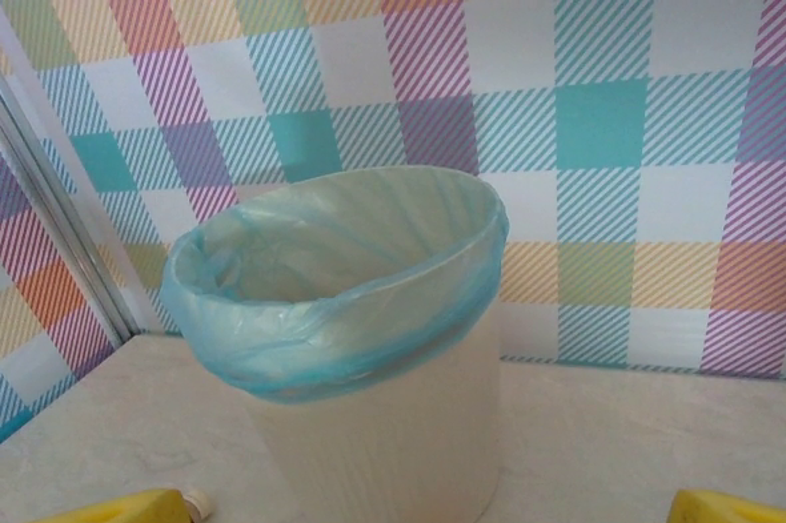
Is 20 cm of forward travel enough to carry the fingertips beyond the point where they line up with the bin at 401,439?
nope

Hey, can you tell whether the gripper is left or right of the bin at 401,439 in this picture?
right

